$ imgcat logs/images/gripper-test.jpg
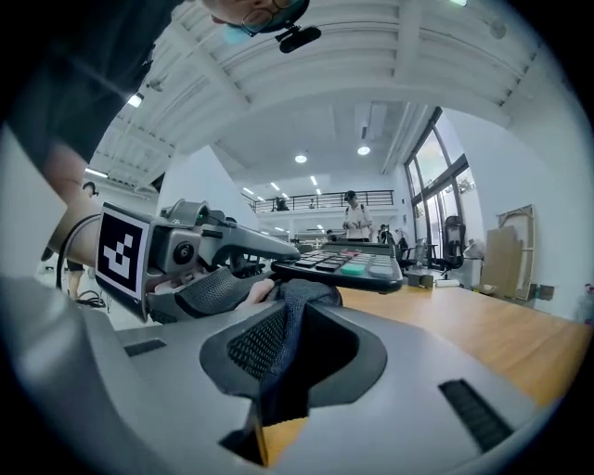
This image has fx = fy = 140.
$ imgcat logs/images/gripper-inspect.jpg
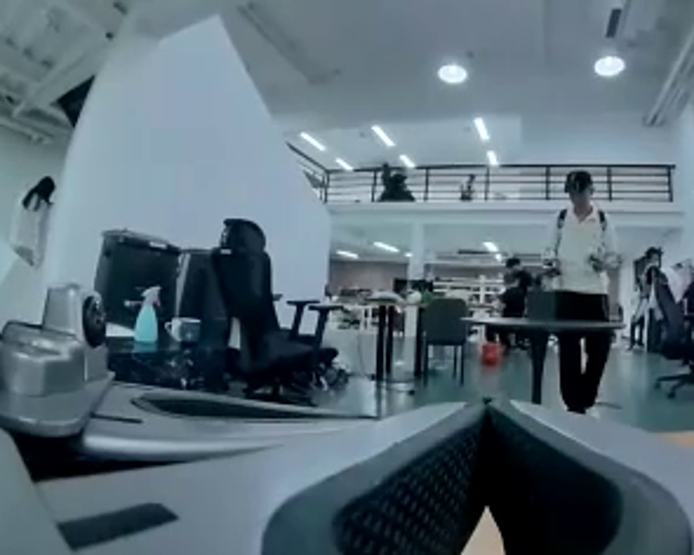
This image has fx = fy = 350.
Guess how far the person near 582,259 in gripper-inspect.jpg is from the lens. 5.9 ft
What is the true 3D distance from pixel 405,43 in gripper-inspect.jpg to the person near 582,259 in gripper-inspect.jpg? 17.5 ft
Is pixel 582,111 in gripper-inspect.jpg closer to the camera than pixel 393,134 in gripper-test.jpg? no
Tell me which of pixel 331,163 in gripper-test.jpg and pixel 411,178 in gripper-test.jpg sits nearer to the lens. pixel 411,178 in gripper-test.jpg
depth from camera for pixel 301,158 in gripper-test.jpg 19.5 ft
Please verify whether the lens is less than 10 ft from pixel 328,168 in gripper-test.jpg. no
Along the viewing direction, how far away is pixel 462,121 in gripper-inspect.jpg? 20.5 ft
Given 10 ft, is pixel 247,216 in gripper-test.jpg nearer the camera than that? no
